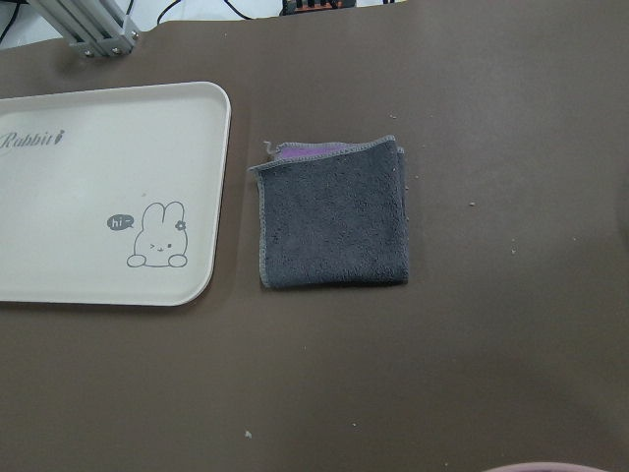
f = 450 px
1. Work out whether pixel (x=538, y=98) or pixel (x=613, y=351) is the more distant one.
1) pixel (x=538, y=98)
2) pixel (x=613, y=351)
1) pixel (x=538, y=98)
2. How far does pixel (x=523, y=289) lie from the point of view of this shot?
1) 34.5cm
2) 18.1cm
3) 65.6cm
4) 9.5cm
1) 34.5cm
3. depth of pixel (x=330, y=265)
1) 11.8cm
2) 25.1cm
3) 36.6cm
4) 17.2cm
3) 36.6cm
4. how far away is pixel (x=384, y=302) from the camera in this shot
1) 36.3cm
2) 22.0cm
3) 8.1cm
4) 13.4cm
1) 36.3cm
5. Pixel (x=521, y=206) is how far from the camera?
1) 36.3cm
2) 51.3cm
3) 25.7cm
1) 36.3cm
6. So how far away from us is pixel (x=323, y=205) in this picture?
1) 19.1cm
2) 38.7cm
2) 38.7cm
